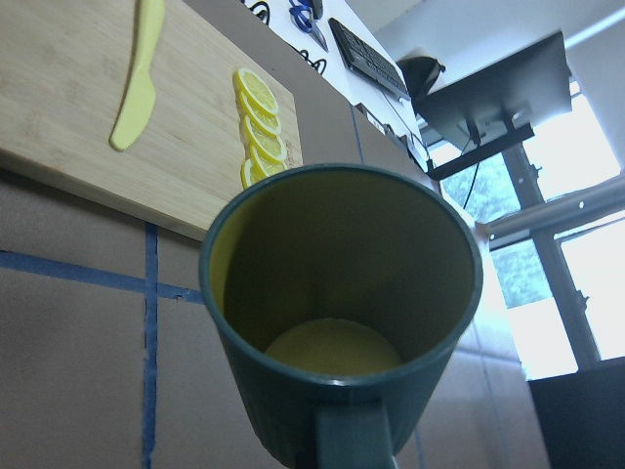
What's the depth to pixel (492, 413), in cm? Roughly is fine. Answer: 85cm.
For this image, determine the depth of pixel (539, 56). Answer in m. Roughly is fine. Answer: 0.95m.
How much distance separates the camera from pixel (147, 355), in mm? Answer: 284mm.
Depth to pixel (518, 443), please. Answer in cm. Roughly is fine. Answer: 93cm.
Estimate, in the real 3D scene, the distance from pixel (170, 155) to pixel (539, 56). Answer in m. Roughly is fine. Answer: 0.90m.
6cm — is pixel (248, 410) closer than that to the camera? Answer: No.
